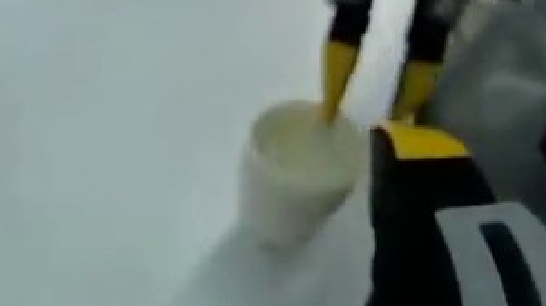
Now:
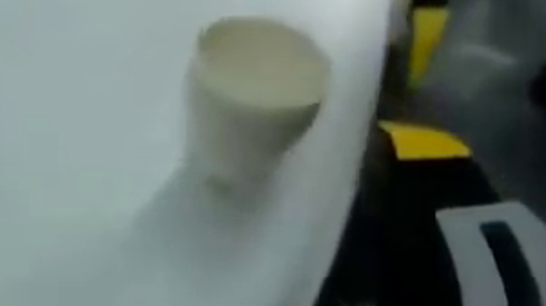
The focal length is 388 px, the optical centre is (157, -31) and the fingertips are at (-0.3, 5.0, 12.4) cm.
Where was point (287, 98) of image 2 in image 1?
[329, 172]
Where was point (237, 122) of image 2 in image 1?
[287, 196]
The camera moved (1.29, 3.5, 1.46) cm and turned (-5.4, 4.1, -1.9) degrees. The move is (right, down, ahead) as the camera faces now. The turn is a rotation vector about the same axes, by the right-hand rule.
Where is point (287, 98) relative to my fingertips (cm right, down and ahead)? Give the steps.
In image 1: (329, 172)
Lens distortion: too large to triangulate
Estimated depth ≈ 16.4 cm
Right of the camera ≈ 6.0 cm
Down from the camera ≈ 5.9 cm
Offset = (right, down, depth) - fingertips = (6.0, 5.9, 16.4) - (-0.3, 5.0, 12.4) = (6.3, 0.9, 4.0) cm
Would closing now pinch that exact spot? no
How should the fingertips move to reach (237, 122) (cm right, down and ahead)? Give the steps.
In image 1: (287, 196)
Lens distortion: too large to triangulate
Estimated depth ≈ 16.2 cm
Right of the camera ≈ 3.6 cm
Down from the camera ≈ 6.9 cm
Offset = (right, down, depth) - fingertips = (3.6, 6.9, 16.2) - (-0.3, 5.0, 12.4) = (3.9, 1.9, 3.8) cm
Would closing now pinch that exact spot? no
